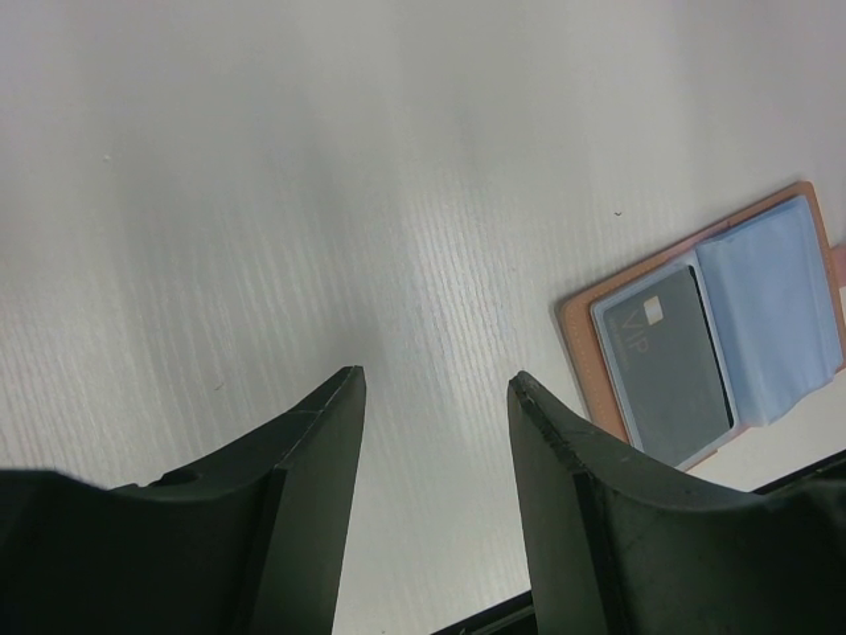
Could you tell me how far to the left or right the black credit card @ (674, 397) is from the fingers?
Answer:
Right: 4.4 inches
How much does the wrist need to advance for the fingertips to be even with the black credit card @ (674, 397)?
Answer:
Approximately 1.7 inches
